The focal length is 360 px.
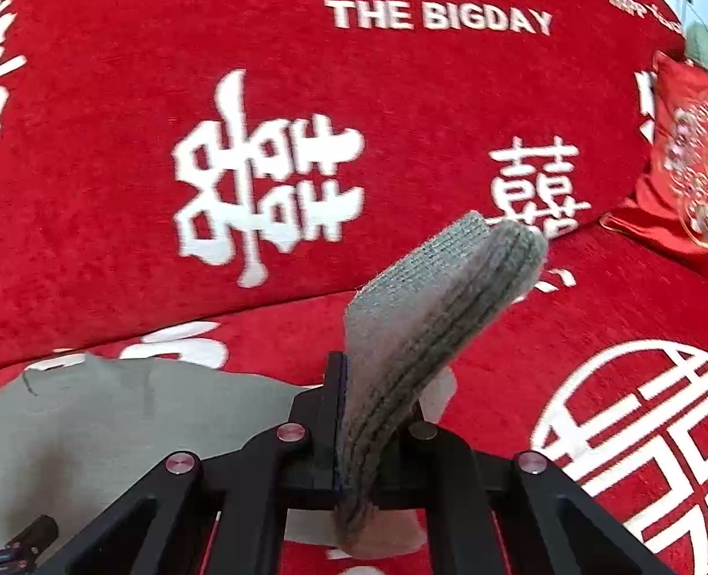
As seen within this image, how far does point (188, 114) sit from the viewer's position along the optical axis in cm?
28.0

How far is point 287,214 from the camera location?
337 mm

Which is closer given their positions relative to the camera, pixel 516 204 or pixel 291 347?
pixel 291 347

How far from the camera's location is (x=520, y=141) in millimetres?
382

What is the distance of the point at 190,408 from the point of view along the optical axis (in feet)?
0.941

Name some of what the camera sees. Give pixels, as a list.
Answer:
- thick ribbed cuff (438, 317)

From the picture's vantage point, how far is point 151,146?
27.9cm

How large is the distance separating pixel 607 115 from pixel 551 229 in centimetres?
21.6

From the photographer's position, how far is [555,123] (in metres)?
0.382

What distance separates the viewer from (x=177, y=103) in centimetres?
27.3

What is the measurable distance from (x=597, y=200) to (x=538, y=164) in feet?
0.426

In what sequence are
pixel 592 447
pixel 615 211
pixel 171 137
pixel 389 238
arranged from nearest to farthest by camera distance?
pixel 592 447, pixel 171 137, pixel 389 238, pixel 615 211

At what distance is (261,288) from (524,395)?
29.0 centimetres

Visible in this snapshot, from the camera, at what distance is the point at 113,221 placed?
0.953 feet

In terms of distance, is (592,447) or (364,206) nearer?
(592,447)

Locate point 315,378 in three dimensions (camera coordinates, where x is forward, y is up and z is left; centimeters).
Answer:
(32.3, -8.5, 3.6)

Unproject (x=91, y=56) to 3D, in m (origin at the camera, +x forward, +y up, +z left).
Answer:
(0.226, 0.226, 0.262)

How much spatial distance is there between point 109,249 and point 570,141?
0.574 m
